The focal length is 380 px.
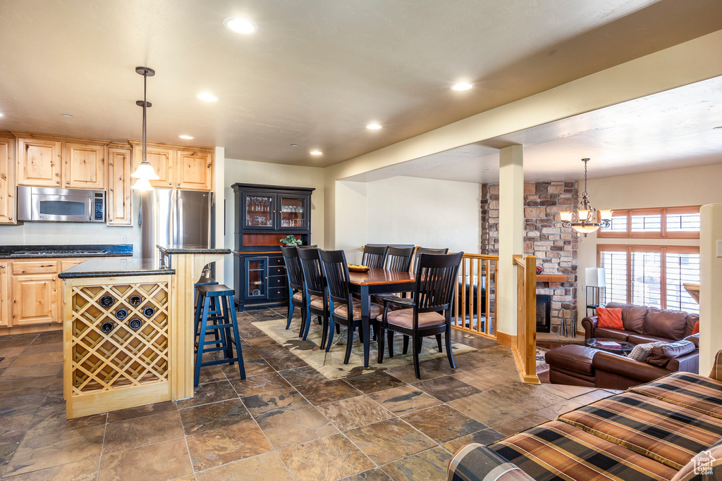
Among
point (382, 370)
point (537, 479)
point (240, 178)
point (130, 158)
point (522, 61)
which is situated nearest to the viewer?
point (537, 479)

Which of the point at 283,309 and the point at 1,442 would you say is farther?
the point at 283,309

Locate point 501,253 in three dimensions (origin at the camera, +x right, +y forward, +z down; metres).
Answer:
(1.49, 4.07, 0.14)

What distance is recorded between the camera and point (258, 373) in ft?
10.2

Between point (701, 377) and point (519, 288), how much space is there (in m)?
1.59

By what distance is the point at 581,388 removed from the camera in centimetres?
292

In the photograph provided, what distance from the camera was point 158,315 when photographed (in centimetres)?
255

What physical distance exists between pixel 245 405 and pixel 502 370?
2043 mm

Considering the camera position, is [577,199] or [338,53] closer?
[338,53]

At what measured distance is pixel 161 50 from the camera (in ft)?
8.30

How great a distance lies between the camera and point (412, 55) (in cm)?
261

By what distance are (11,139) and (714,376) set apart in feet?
21.9

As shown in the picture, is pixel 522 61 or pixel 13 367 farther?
pixel 13 367

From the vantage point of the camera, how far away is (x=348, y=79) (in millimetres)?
3021

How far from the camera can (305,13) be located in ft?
6.91

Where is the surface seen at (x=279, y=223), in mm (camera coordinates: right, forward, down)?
(-1276, 6031, -265)

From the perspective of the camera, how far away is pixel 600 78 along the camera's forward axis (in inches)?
110

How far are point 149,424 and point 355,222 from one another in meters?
4.74

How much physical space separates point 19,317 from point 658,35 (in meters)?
6.43

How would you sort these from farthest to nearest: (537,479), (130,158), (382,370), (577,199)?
(577,199) → (130,158) → (382,370) → (537,479)

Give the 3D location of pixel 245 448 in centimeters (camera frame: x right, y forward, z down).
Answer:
(-61, 203, 110)

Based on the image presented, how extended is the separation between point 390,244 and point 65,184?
4982 mm

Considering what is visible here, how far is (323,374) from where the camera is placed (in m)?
3.10
